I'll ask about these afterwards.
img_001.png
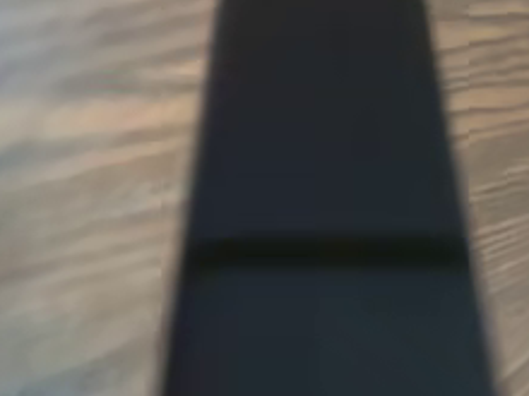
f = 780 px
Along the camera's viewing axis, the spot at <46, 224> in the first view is 20.2cm out.
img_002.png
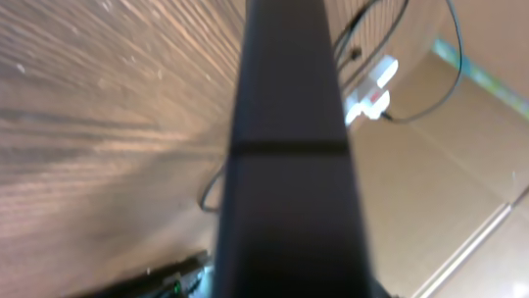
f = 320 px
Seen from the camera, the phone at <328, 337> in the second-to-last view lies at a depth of 5.2cm.
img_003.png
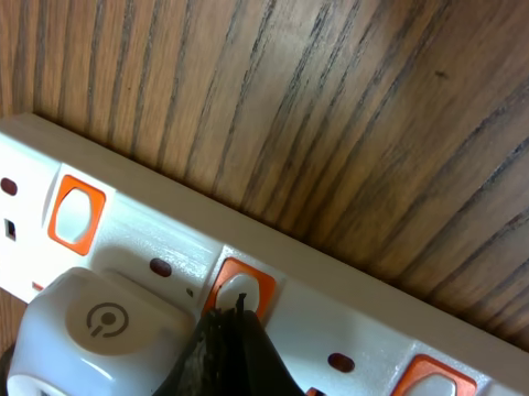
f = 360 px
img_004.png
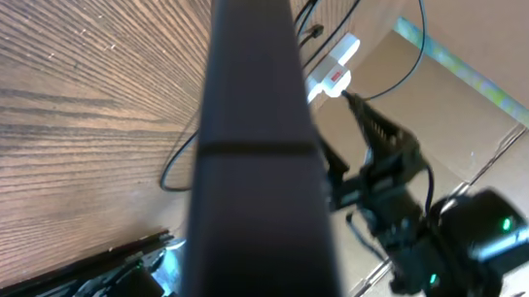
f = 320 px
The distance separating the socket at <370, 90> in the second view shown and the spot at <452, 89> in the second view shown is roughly 52.8cm.
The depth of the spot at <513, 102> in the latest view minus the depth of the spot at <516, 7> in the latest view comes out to 26.3cm.
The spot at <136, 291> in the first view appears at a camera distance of 22.1cm.
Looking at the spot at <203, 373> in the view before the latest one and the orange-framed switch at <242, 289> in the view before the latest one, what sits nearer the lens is the spot at <203, 373> in the view before the latest one.
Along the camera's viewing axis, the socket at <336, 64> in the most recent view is 54.5cm out.
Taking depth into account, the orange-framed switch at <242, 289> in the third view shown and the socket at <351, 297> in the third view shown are 2.9cm apart.
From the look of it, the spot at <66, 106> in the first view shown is 20.1cm from the camera.
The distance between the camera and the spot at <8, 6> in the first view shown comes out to 18.9cm.
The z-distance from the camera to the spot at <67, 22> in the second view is 13.2cm.
